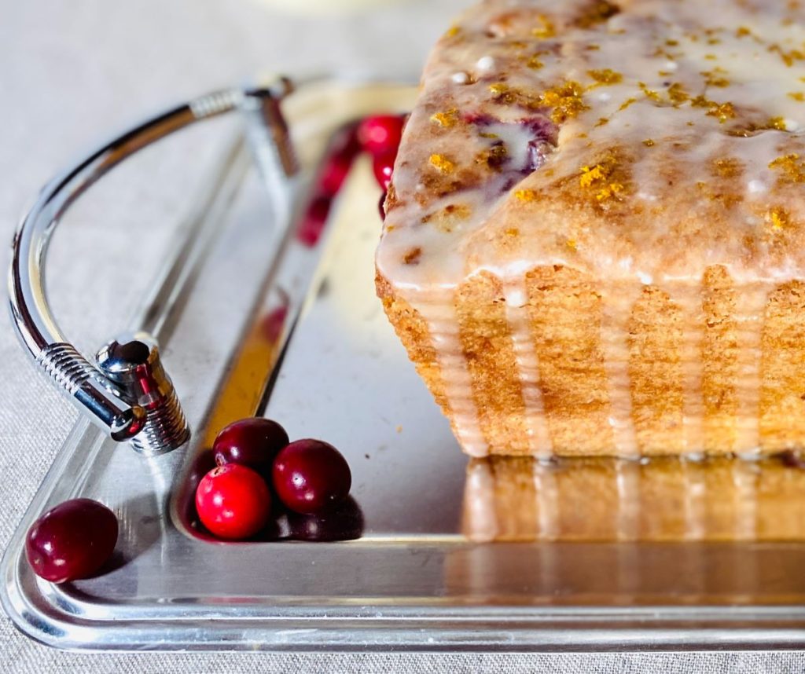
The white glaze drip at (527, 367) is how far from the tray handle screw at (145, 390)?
8.0 cm
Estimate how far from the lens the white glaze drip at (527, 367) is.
31.9 cm
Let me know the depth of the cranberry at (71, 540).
30.6 cm
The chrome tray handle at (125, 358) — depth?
32.4 cm
